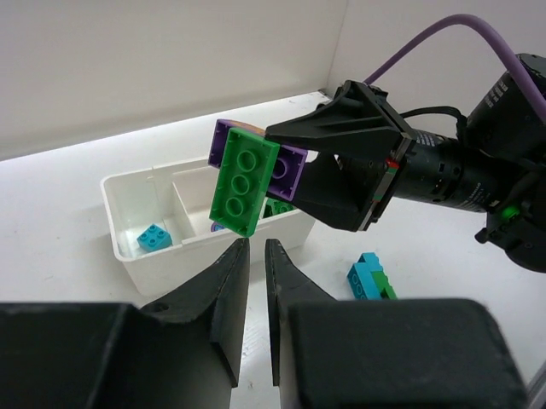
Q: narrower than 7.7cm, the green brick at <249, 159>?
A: yes
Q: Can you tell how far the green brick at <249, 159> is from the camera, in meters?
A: The camera is 0.208m from the green brick at <249, 159>.
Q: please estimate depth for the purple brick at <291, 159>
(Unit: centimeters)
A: Roughly 21.0cm from the viewpoint.
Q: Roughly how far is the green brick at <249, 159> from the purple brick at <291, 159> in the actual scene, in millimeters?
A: I'd say 26mm.
